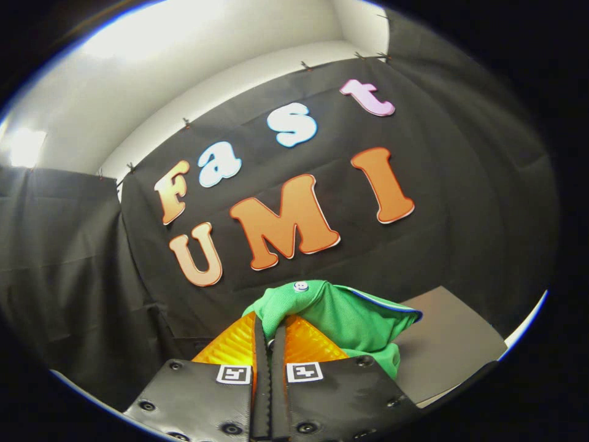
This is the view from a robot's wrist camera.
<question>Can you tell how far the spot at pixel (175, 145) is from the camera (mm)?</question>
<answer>about 1017 mm</answer>
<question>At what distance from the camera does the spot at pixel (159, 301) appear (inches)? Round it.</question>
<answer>about 37 in</answer>
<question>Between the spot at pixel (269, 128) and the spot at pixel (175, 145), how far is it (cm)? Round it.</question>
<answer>about 66 cm</answer>
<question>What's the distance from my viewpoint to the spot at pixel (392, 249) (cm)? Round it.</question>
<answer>about 73 cm</answer>
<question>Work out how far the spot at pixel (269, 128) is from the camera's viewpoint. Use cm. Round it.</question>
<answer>about 87 cm</answer>
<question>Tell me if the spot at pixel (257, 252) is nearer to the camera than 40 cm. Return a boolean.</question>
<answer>false</answer>
